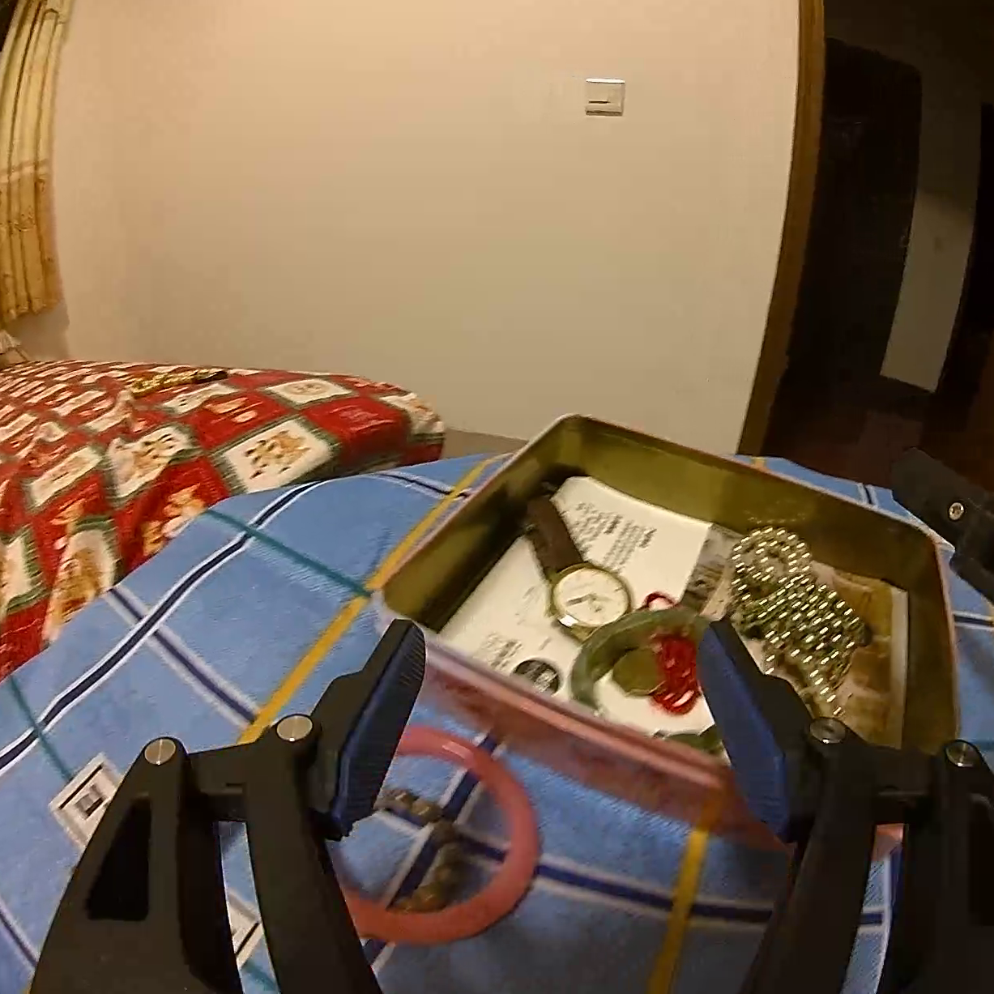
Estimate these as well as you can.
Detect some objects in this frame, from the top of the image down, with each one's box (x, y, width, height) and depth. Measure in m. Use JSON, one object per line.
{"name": "white light switch", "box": [585, 78, 40, 38], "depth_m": 0.872}
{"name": "metal tin box", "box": [384, 416, 574, 422], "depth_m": 0.118}
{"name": "wristwatch", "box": [526, 497, 108, 145], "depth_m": 0.202}
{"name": "silver bead necklace", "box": [731, 527, 138, 191], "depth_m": 0.175}
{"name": "red string", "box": [651, 632, 51, 83], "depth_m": 0.175}
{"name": "round coin", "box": [612, 647, 52, 50], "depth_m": 0.183}

